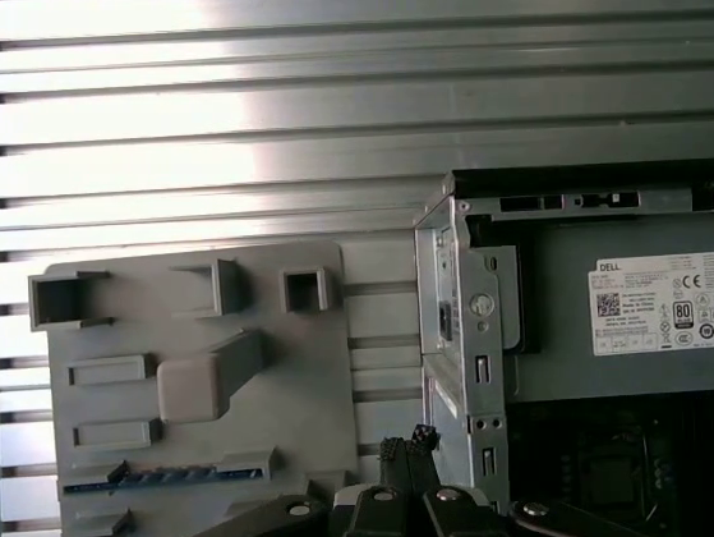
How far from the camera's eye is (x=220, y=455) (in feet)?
1.219

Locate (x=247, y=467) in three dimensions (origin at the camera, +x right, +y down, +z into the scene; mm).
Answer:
(-75, 136, 350)

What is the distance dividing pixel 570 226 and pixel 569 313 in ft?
0.126

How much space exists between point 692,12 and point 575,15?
9.2cm

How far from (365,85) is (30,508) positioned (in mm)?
402

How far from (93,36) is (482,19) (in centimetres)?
29.7

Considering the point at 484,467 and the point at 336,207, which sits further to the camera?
the point at 336,207

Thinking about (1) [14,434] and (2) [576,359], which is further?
(1) [14,434]

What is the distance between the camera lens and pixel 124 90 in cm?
38.6

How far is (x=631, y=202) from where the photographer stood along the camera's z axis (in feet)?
0.694

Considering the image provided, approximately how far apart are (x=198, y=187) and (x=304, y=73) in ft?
0.386

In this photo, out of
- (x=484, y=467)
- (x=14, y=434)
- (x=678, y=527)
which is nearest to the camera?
(x=484, y=467)

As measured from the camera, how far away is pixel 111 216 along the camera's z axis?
1.259ft

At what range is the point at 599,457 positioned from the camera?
1.160 feet

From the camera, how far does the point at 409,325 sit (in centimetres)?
37.9

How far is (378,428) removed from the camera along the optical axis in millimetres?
377

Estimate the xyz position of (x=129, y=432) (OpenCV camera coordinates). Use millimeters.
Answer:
(-161, 116, 364)

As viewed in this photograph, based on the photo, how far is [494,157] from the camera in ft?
1.245

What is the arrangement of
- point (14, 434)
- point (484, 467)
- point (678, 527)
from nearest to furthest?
point (484, 467) < point (678, 527) < point (14, 434)

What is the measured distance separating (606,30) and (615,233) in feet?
0.801

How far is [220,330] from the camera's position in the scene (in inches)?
14.67

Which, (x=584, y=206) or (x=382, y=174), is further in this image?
(x=382, y=174)

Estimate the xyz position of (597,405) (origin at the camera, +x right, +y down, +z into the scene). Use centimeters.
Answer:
(17.4, 9.9, 36.0)
